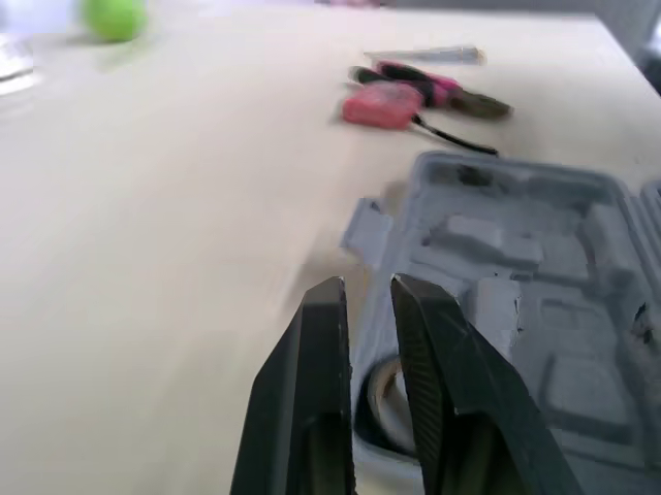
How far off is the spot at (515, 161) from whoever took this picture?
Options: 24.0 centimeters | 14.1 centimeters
24.0 centimeters
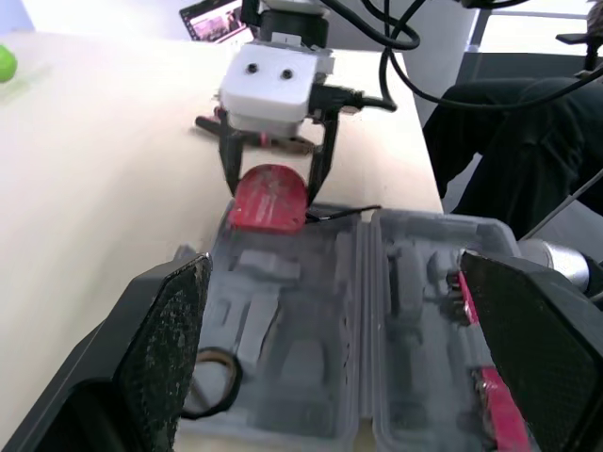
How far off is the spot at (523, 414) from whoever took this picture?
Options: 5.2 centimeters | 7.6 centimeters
7.6 centimeters
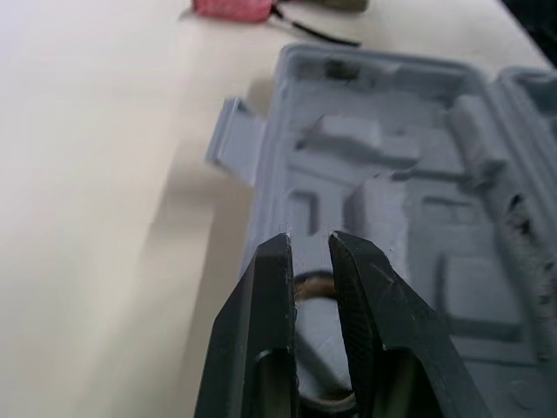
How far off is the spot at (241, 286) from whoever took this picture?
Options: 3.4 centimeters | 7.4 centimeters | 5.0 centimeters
7.4 centimeters
